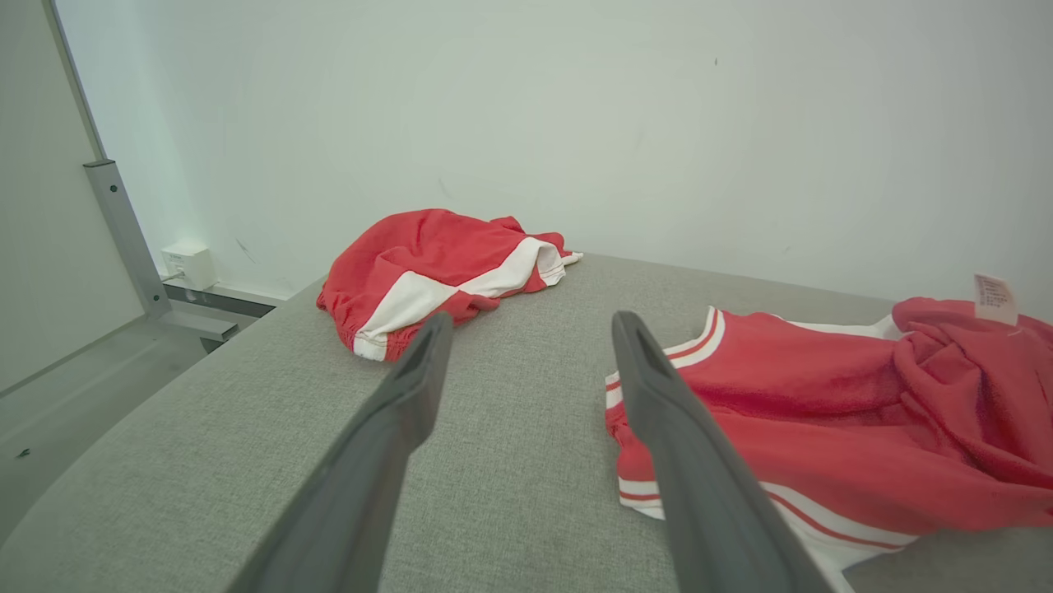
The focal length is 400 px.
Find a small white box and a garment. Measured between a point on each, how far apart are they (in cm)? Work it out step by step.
Small white box: at (187, 258), depth ≈ 82.2 cm
Garment: at (437, 260), depth ≈ 38.5 cm
Offset in the image plane ≈ 63.7 cm
Depth offset = 82.2 - 38.5 = 43.7 cm
Straight-line distance = √(offset in the image plane² + depth offset²) = √(63.7² + 43.7²) = 77.2 cm
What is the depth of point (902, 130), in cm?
53.5
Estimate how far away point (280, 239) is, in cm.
80.7
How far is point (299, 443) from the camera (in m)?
0.24
